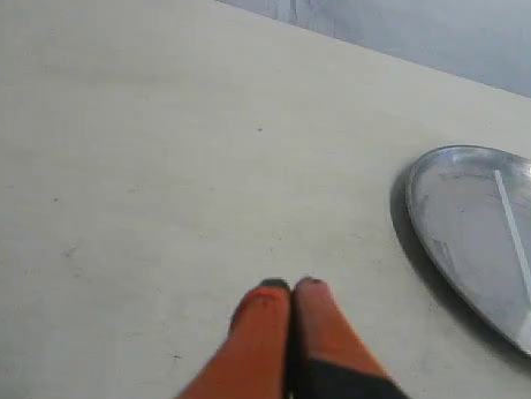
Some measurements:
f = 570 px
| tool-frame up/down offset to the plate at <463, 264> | 14.7 cm down |
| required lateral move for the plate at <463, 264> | right |
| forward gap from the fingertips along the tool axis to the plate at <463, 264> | 27.7 cm |
